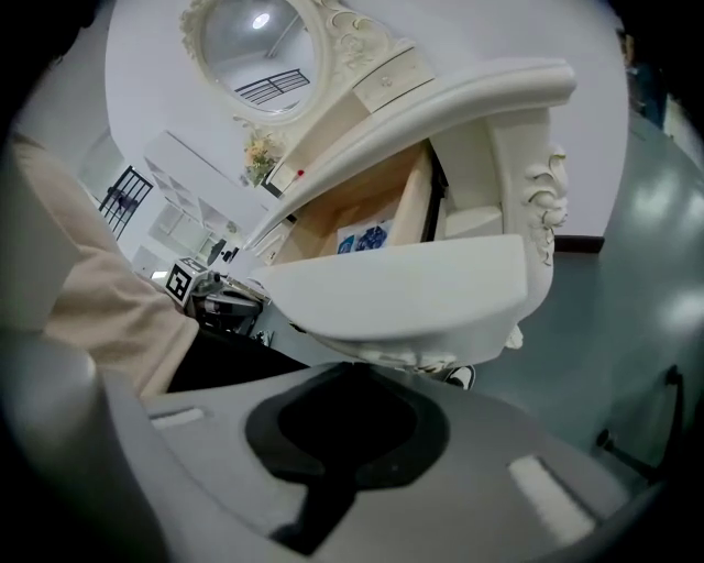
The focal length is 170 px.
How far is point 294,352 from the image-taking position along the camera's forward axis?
4.219ft

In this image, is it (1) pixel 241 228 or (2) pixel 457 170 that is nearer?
(2) pixel 457 170

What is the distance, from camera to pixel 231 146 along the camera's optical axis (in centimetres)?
68.1

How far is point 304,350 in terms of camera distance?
1.240m

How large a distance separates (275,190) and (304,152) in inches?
13.06

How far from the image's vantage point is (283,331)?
1548mm

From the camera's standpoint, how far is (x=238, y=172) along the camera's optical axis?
888 millimetres

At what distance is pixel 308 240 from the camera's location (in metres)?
0.383

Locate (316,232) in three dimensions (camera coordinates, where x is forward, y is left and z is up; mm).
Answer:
(391, 93, 114)

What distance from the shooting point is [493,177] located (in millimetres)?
126

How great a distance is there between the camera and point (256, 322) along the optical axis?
6.811 feet

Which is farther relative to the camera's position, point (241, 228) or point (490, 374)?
point (241, 228)

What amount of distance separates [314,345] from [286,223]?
1059mm

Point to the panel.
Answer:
(407, 291)

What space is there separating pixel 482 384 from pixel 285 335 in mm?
1535

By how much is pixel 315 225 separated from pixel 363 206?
5.18 inches

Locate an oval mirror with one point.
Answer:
(259, 50)

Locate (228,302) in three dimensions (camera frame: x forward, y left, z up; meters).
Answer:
(0.237, 0.210, -0.039)
